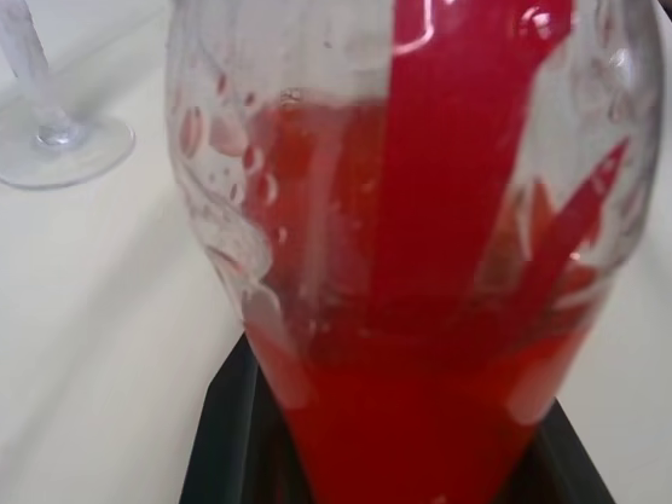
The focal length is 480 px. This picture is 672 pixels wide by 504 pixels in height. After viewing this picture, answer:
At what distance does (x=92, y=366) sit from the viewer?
0.156 meters

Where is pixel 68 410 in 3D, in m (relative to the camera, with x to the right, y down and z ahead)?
(-0.084, 0.050, 0.146)

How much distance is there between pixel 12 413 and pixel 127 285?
0.056 meters

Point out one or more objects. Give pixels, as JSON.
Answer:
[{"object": "bright red drink", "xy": [416, 435]}]

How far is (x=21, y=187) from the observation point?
0.720 ft

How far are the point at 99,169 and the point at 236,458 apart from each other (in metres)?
0.203

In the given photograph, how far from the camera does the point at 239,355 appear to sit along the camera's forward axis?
70 mm

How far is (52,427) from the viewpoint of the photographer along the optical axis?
0.142 m

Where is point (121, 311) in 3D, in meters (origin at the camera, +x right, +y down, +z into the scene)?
(-0.078, 0.022, 0.171)

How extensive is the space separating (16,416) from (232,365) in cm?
11.6

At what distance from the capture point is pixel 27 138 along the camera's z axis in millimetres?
243

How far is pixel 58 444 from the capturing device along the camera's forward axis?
5.46 inches

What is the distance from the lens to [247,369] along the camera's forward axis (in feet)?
0.223

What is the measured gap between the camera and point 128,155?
23.2 centimetres
